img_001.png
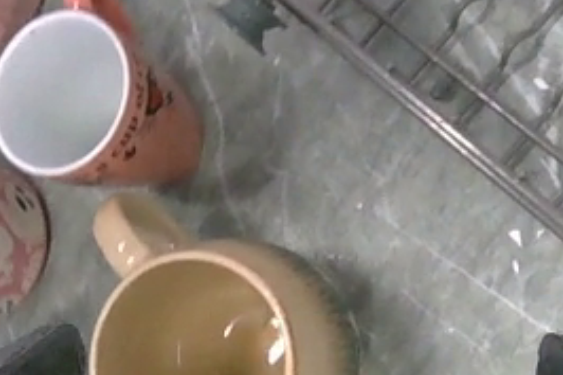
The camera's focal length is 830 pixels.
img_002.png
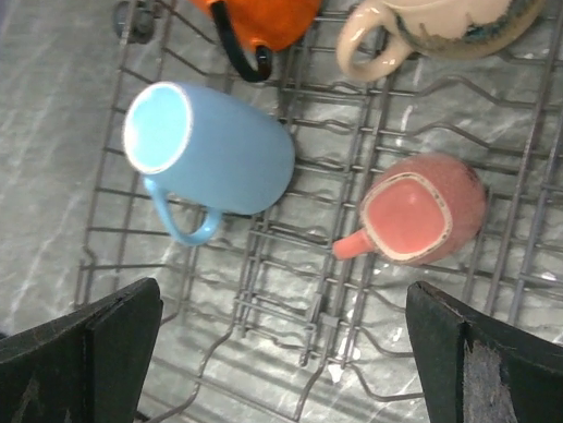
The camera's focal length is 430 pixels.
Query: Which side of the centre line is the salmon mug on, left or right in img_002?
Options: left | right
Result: right
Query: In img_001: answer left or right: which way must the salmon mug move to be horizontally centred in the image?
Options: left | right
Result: right
